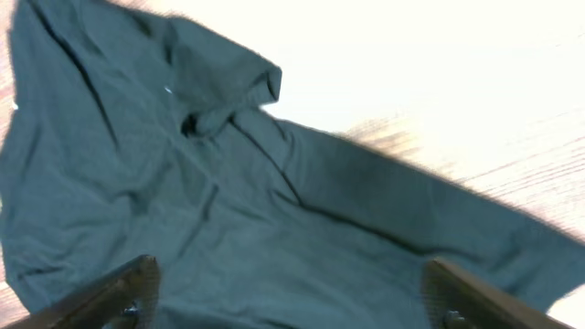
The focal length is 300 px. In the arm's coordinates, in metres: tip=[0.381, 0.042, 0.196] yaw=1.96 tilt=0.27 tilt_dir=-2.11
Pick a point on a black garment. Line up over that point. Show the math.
Black garment: at (291, 227)
Where the gripper would land: (324, 156)
Error right in the picture: about -0.033 m
Error up in the picture: about -0.077 m
Picture right, in the arm's axes = (cos(yaw), sin(yaw)) = (cos(1.96), sin(1.96)) = (-0.379, 0.925)
Picture up, in the arm's axes = (-sin(yaw), cos(yaw)) = (-0.925, -0.379)
Move = error right * picture right + error up * picture up = -0.033 * (-0.379, 0.925) + (-0.077) * (-0.925, -0.379) = (0.084, -0.001) m
Target = tip + move = (0.381, 0.042) + (0.084, -0.001) = (0.465, 0.041) m
Length of the move = sqrt(0.084^2 + (-0.001)^2) = 0.084 m
Lined up to begin with (within 0.02 m)? 0.084 >= 0.02, so no
